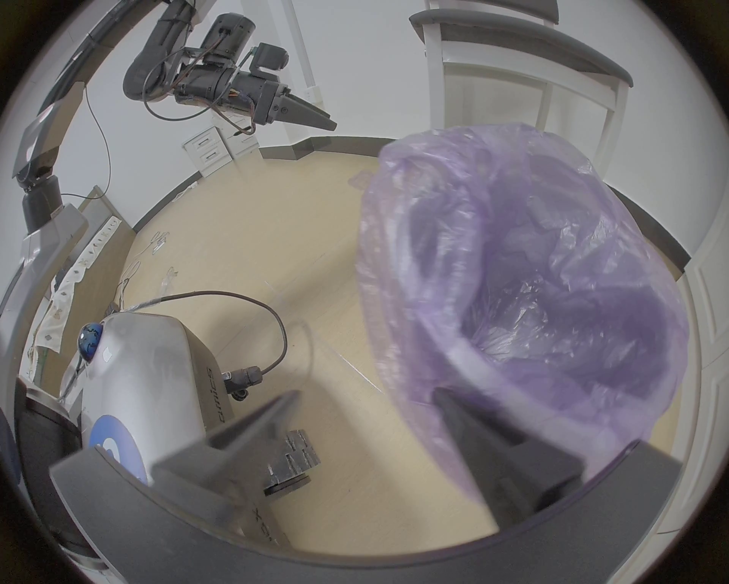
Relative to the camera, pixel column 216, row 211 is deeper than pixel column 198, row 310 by three hundred eighty-one millimetres.
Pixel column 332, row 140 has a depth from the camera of eight hundred eighty millimetres.
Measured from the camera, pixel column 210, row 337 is three hundred ninety-three millimetres away.
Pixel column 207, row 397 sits one hundred twenty-one millimetres from the camera.
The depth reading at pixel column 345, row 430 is two hundred fifty-five millimetres.
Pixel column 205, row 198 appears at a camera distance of one thousand sixty-two millimetres.
